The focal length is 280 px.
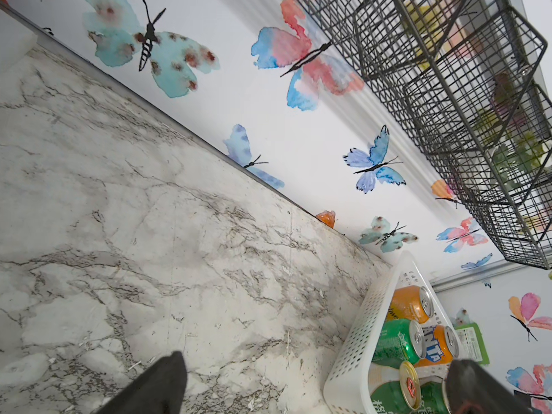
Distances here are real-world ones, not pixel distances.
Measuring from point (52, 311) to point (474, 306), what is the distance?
36.62 inches

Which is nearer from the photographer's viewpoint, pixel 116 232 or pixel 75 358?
pixel 75 358

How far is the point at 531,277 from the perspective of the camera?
2.240 feet

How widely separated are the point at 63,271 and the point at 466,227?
0.705 metres

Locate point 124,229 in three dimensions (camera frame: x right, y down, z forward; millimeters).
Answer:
(-156, 23, 324)

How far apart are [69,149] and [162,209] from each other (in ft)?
0.336

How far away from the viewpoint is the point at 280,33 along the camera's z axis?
344 mm

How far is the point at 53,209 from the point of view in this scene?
0.956ft

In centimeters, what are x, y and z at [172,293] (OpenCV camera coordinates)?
(-11.0, 9.0, 32.9)

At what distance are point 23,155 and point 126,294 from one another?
0.149m

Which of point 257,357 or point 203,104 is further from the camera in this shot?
point 203,104

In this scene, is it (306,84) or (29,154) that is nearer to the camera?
(29,154)

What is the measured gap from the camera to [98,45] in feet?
1.229

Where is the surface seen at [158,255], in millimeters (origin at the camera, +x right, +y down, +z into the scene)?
(-127, 51, 336)

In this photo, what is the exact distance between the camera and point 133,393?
0.271ft

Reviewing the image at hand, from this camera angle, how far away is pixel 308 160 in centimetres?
48.1

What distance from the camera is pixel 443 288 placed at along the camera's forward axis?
82.4 centimetres

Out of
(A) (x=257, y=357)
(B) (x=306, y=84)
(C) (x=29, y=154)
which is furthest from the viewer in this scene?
(B) (x=306, y=84)

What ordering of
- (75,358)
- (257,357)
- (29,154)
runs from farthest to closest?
(257,357), (29,154), (75,358)

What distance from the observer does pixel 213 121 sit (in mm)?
440

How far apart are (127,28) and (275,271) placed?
1.126 feet

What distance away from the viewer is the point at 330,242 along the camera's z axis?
0.568 meters

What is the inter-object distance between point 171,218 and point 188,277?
0.069 metres
